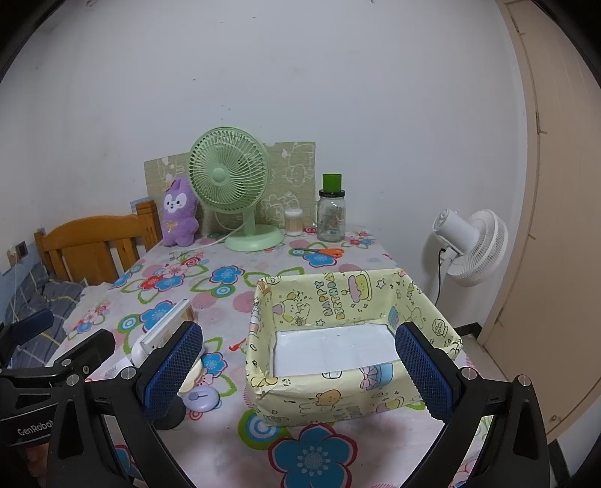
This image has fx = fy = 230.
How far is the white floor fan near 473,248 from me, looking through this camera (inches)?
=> I'd say 23.4 in.
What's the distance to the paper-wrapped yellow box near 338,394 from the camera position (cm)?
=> The paper-wrapped yellow box near 338,394 sits about 15.4 cm away.
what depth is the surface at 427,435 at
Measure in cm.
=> Looks like 16.1 cm.
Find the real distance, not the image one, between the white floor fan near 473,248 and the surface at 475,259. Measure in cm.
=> Around 4.5 cm, point to point.
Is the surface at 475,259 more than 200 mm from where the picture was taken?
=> yes
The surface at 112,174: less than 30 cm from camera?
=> no
